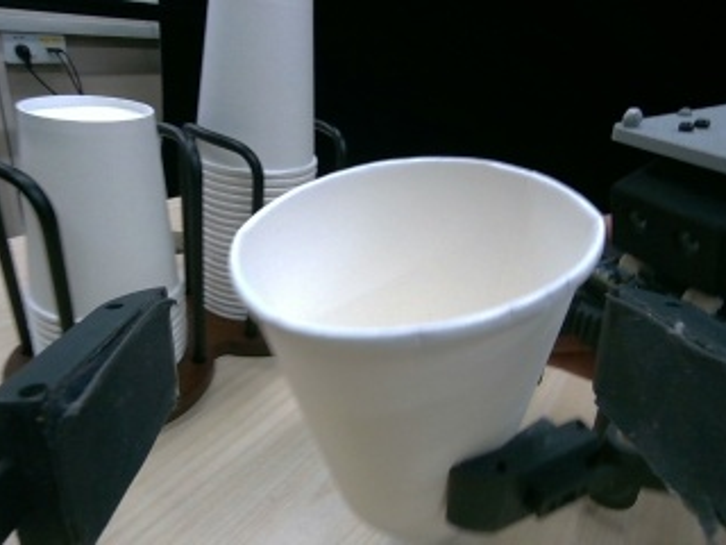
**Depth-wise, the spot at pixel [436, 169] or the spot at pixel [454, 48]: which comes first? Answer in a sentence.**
For the spot at pixel [436, 169] versus the spot at pixel [454, 48], closer to the camera is the spot at pixel [436, 169].

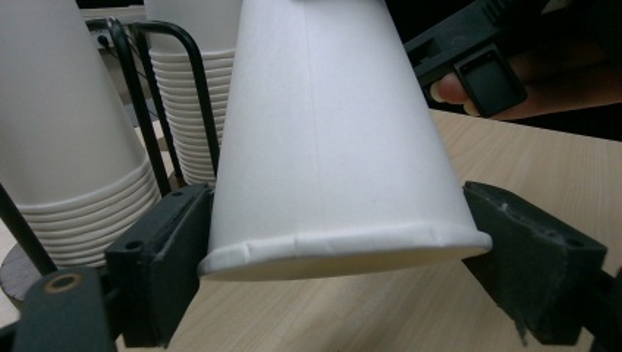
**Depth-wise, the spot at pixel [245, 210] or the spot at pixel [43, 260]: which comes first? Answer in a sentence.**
For the spot at pixel [245, 210] versus the spot at pixel [43, 260], closer to the camera is the spot at pixel [245, 210].

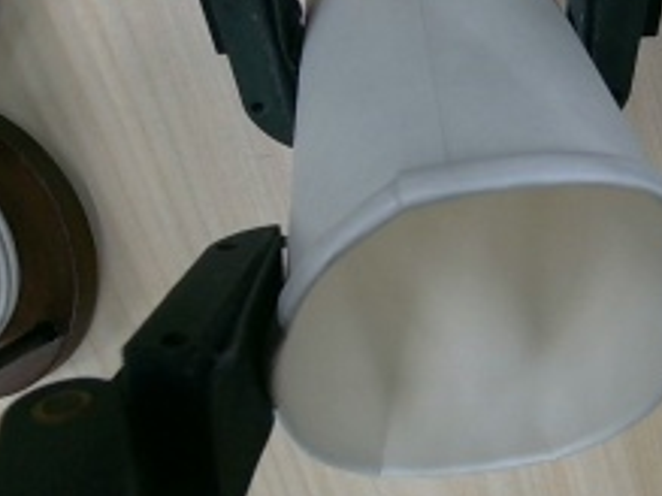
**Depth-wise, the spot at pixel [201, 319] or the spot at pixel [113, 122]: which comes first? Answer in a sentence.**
For the spot at pixel [201, 319] versus the spot at pixel [113, 122], closer to the camera is the spot at pixel [201, 319].

